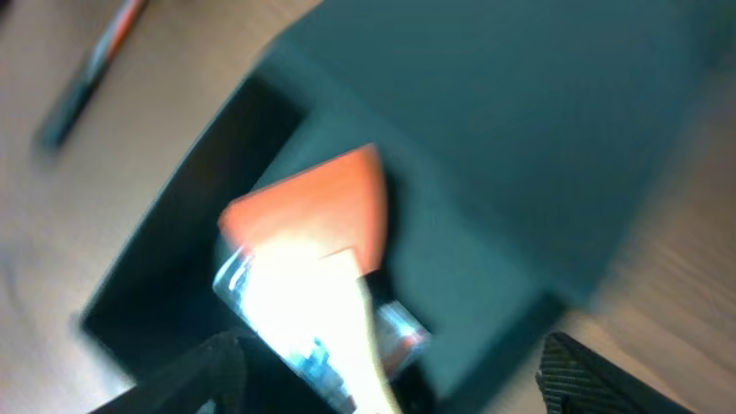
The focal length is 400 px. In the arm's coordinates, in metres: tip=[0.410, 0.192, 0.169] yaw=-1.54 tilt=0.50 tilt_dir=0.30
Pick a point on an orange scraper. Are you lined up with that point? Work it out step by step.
Orange scraper: at (304, 225)
Where the gripper would land: (427, 283)
Error right in the image ≈ -0.075 m
Error up in the image ≈ 0.038 m
Image right, in the arm's axes = (cos(yaw), sin(yaw)) = (cos(-1.54), sin(-1.54)) = (0.031, -1.000)
Image up, in the arm's axes = (-sin(yaw), cos(yaw)) = (1.000, 0.031)
Move = error right × image right + error up × image up = -0.075 × (0.031, -1.000) + 0.038 × (1.000, 0.031) = (0.036, 0.076) m
New position = tip + move = (0.410, 0.192) + (0.036, 0.076) = (0.446, 0.268) m
Distance to move = √(0.036² + 0.076²) = 0.084 m
Lined up (within 0.02 m)? 0.084 ≥ 0.02, so no
